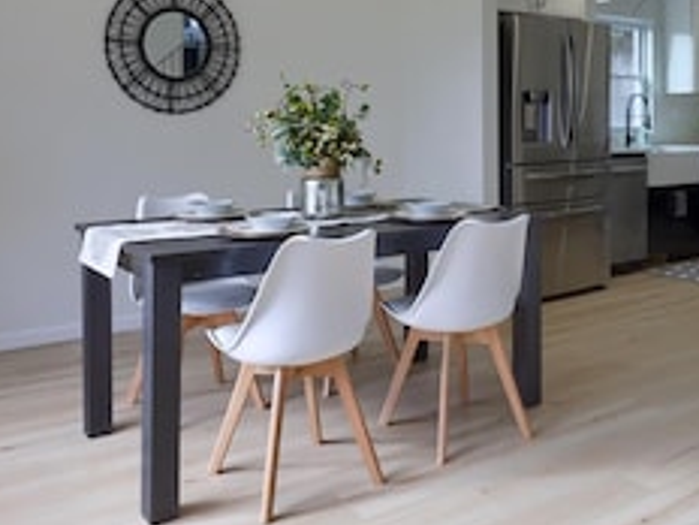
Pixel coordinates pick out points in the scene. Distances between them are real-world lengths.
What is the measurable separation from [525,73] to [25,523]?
357 centimetres

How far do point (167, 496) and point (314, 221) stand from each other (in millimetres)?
1016

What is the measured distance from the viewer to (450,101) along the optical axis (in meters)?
4.94

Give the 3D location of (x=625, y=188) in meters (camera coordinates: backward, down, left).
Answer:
(-5.75, -0.55, -2.01)

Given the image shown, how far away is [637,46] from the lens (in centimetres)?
714

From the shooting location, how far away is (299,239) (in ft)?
8.00

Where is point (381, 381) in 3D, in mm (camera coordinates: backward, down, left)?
(-3803, 501, -163)

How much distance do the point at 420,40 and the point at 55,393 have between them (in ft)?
9.56

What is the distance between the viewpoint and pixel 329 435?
3210mm

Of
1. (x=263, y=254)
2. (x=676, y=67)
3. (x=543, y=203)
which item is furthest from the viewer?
(x=676, y=67)

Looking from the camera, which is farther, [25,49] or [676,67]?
[676,67]

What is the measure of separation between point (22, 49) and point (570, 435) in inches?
128

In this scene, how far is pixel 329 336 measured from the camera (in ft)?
8.57

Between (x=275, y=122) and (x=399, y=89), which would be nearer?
(x=275, y=122)

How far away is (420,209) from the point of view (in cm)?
334

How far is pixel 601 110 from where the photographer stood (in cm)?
526

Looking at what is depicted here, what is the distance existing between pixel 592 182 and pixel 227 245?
3.32m

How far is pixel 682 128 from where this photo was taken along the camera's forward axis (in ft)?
24.8

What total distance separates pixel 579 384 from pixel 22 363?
2633mm

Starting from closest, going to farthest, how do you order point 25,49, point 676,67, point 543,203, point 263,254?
1. point 263,254
2. point 25,49
3. point 543,203
4. point 676,67

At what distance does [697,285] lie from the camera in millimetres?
5483

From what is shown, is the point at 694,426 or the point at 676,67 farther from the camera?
the point at 676,67

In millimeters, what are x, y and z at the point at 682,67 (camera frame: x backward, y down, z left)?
(-7082, -1787, -3073)
